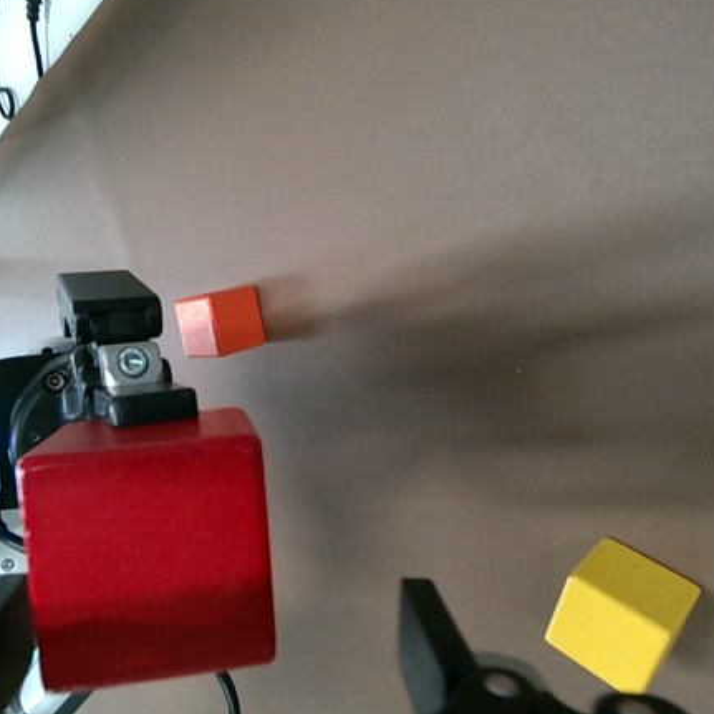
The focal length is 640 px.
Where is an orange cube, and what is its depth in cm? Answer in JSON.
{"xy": [219, 320], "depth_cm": 50.0}
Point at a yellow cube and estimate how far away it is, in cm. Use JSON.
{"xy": [622, 613], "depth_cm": 30.8}
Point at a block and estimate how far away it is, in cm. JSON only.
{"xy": [146, 542], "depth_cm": 14.3}
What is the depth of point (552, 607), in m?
0.389
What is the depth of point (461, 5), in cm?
34.0
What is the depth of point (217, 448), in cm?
14.3
